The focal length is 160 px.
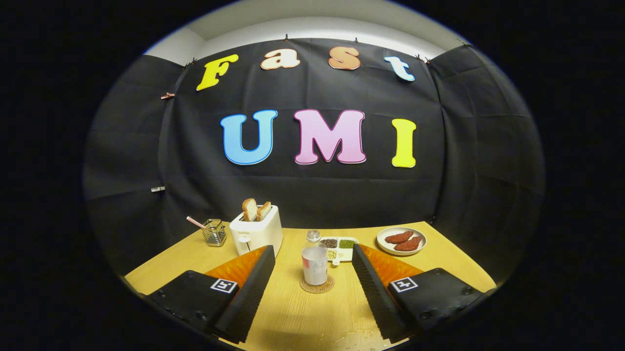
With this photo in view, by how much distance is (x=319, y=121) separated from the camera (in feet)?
2.338

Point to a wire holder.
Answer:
(214, 232)

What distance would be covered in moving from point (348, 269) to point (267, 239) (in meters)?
0.257

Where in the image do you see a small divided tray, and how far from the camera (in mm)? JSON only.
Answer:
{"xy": [336, 248], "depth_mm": 498}

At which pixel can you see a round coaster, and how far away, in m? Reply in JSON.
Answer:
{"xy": [317, 288], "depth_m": 0.315}

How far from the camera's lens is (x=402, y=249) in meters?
0.442

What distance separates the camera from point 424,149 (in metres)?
0.771

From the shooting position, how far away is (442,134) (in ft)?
2.513

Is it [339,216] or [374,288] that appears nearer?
[374,288]

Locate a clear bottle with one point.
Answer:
(315,261)

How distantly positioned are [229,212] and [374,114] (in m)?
0.965

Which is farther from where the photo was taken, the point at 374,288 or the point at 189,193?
the point at 189,193

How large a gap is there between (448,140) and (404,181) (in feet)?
1.622

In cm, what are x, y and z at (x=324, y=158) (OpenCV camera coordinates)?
(4.1, -12.5, 73.9)

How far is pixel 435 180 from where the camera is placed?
0.807 m

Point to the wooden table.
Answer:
(302, 317)

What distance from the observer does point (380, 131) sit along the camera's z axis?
740 mm

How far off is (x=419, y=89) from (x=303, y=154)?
92.5 cm

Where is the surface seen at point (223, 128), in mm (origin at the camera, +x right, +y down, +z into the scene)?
(-483, -320, 689)

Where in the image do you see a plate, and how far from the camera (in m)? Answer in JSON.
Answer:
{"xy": [401, 241], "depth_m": 0.493}

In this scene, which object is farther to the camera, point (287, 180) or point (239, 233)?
point (287, 180)

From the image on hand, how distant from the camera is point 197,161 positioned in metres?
0.697

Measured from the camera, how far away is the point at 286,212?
0.768 metres
